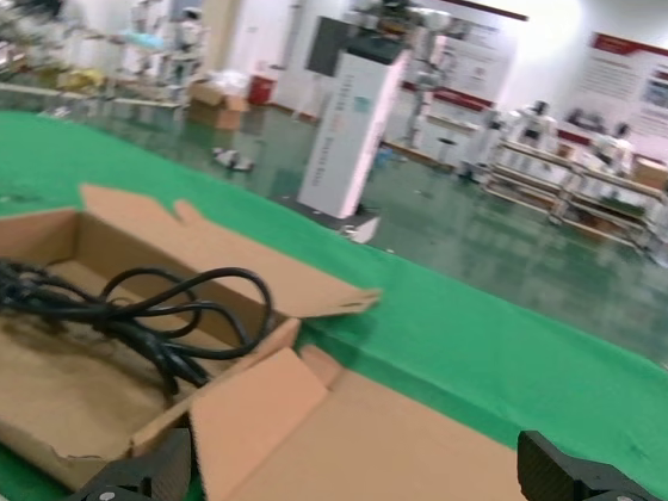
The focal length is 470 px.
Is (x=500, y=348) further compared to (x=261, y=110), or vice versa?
(x=261, y=110)

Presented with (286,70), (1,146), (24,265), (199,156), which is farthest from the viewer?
(286,70)

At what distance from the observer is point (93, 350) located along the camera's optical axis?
339mm

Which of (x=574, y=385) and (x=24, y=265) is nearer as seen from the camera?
(x=24, y=265)

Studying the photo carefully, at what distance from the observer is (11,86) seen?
3861 mm

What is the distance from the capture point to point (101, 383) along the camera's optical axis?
31.2cm

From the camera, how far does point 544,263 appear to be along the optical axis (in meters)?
4.140

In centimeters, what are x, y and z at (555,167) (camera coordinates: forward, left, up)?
(587.2, -275.1, 103.4)

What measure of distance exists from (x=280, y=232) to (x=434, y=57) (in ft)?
8.046

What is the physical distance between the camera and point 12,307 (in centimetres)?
31.5

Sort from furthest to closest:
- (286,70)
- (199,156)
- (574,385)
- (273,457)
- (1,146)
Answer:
1. (286,70)
2. (199,156)
3. (1,146)
4. (574,385)
5. (273,457)

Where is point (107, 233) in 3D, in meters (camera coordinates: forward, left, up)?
(0.426, 0.210, 0.016)

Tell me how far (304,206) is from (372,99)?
67.9 cm

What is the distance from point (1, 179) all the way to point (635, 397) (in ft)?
2.612

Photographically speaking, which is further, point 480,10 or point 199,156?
point 480,10

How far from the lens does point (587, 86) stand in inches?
228.61

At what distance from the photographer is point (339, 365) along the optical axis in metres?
0.418

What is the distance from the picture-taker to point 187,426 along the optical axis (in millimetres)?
246

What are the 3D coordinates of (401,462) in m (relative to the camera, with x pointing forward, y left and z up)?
(0.323, -0.046, -0.146)

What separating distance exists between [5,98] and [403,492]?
4798mm

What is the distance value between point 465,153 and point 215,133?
3.204m

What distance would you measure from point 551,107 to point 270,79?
12.411ft

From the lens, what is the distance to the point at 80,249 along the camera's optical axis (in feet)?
1.439
